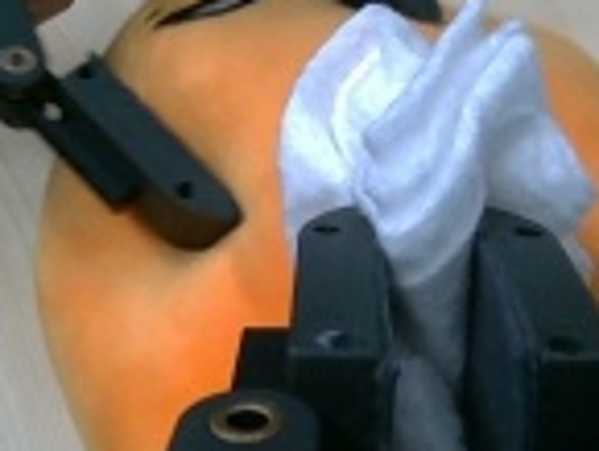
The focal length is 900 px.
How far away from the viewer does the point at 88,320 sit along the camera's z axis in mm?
147

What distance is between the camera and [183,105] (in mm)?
172

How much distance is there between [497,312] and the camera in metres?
0.083

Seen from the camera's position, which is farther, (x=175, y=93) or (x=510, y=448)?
(x=175, y=93)

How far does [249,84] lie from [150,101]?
24mm

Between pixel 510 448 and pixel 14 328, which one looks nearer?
pixel 510 448

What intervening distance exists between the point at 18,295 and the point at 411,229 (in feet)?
0.671

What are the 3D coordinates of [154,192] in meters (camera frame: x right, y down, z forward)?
(-0.024, -0.006, 0.151)

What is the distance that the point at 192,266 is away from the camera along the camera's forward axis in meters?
0.144

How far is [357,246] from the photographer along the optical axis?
93mm

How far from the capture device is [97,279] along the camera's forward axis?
0.154 m

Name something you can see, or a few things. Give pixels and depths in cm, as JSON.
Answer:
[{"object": "white wipe", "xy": [427, 151], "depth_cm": 10.4}]

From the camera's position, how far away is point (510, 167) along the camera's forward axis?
4.49 inches

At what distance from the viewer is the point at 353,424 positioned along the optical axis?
0.241ft

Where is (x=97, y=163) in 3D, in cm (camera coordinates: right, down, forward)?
(-3.5, -1.1, 15.8)
